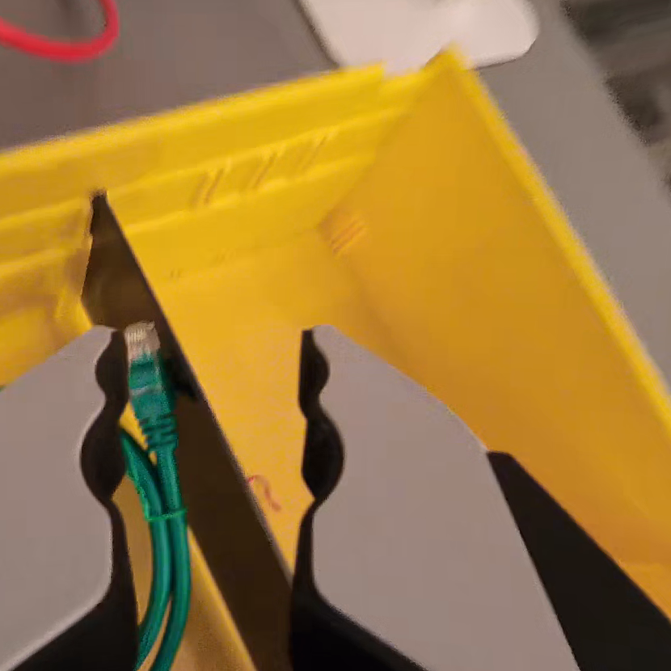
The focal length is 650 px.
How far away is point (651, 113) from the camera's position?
1.895m

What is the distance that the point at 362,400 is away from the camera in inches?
4.19

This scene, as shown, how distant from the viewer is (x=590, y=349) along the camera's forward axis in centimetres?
25.7

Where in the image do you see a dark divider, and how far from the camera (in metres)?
(225, 504), 0.198 metres

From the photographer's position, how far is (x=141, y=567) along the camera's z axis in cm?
23.8

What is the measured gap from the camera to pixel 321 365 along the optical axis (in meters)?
0.117

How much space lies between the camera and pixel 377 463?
9.4 cm

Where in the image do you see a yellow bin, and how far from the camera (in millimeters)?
(495, 268), 273 millimeters

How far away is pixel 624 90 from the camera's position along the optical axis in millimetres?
1877

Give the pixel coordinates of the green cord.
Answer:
(158, 521)

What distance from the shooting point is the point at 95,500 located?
0.261ft
